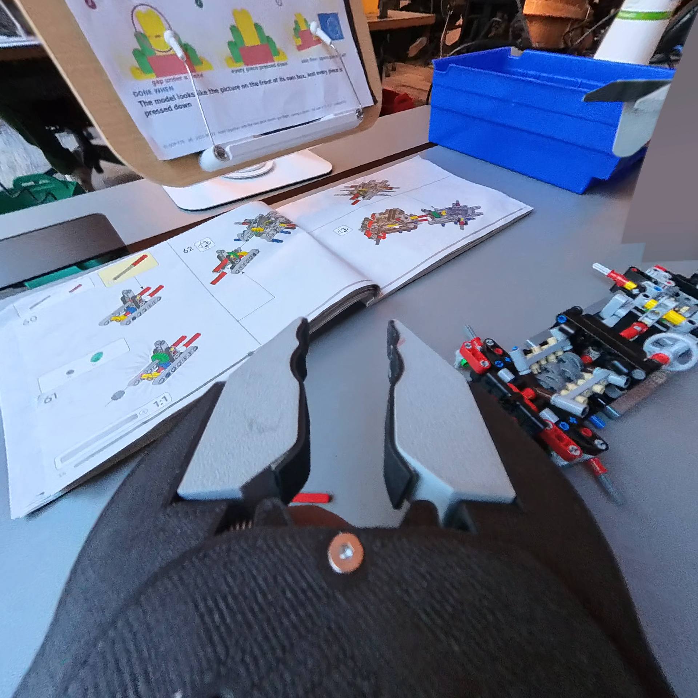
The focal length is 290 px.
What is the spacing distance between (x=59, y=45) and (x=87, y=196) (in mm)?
209

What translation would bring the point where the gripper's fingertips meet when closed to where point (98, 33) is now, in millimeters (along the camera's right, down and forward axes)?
(-190, -224, 70)

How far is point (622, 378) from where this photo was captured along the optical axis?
0.170 metres

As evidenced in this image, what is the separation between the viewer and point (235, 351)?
20.8 cm

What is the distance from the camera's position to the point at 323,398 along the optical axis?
0.664 feet

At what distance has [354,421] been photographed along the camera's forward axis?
0.192m

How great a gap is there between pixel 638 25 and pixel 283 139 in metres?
0.581

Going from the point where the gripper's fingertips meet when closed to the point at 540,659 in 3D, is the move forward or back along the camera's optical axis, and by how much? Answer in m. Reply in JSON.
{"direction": "back", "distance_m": 0.113}

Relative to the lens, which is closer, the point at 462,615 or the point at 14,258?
the point at 462,615

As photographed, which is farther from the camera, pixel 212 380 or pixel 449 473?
pixel 212 380

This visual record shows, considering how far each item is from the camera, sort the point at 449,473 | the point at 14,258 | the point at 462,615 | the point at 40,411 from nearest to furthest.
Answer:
the point at 462,615 < the point at 449,473 < the point at 40,411 < the point at 14,258

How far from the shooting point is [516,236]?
1.078 feet

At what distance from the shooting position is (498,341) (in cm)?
23.6

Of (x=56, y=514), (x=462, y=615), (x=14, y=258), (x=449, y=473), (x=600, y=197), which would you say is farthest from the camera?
(x=600, y=197)

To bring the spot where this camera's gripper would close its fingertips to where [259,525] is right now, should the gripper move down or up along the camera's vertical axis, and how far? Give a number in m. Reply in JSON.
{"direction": "down", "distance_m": 0.049}

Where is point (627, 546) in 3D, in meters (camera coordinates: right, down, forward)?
(0.144, 0.102, 0.151)

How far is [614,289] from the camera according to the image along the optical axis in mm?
267

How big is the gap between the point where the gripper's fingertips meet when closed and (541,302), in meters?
0.209

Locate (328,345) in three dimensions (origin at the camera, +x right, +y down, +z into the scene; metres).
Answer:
(-0.016, -0.002, 0.231)

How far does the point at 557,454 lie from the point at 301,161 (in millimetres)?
485

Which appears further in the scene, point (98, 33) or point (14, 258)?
point (14, 258)

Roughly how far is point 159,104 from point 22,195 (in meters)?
1.570

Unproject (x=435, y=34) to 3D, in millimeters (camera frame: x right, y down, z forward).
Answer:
(972, -3543, 3297)

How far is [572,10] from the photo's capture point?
2.472 metres

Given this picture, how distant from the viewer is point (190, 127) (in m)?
0.265

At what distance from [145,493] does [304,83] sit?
0.415 m

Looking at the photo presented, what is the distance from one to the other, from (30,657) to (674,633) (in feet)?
0.921
